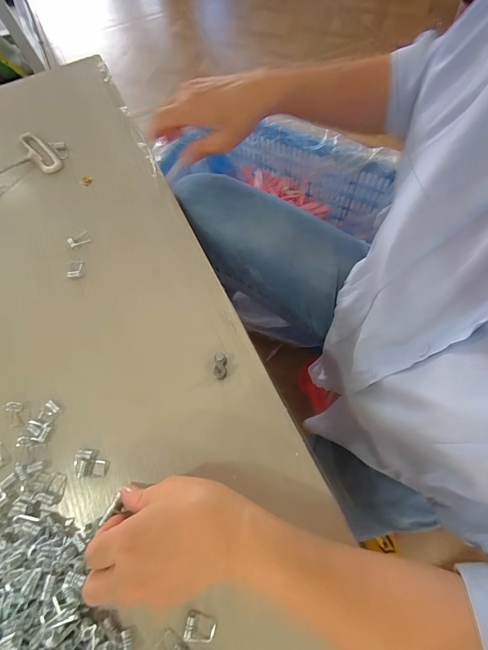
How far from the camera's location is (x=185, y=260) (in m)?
0.37

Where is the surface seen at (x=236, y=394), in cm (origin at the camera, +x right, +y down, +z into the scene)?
(-0.6, 6.5, 31.0)

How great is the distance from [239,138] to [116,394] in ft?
0.93

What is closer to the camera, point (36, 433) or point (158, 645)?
point (158, 645)

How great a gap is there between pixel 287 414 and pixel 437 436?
0.412 feet

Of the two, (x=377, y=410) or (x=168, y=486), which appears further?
(x=377, y=410)

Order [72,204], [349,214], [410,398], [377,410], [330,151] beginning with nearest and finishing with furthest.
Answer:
[410,398]
[377,410]
[72,204]
[330,151]
[349,214]

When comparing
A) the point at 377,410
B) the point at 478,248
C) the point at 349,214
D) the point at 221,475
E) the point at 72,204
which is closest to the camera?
the point at 478,248

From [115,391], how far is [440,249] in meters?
0.31

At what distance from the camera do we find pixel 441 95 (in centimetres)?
26.7

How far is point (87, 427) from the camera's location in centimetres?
31.3

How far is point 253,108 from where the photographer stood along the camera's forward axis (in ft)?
0.98

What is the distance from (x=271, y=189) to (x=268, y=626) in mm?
955

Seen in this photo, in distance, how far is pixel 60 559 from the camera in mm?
267

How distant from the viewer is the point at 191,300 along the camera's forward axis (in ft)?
1.15

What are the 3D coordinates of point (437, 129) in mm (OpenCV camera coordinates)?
(174, -176, 270)

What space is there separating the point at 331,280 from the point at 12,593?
1.390ft

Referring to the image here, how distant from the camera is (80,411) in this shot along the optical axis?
318 mm

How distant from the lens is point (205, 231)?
0.40m

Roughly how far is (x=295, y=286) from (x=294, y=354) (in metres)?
0.62

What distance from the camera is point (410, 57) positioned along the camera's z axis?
301mm

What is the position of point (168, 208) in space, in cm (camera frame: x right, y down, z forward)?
(-9.0, -14.2, 38.9)

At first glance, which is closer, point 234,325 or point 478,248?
point 478,248
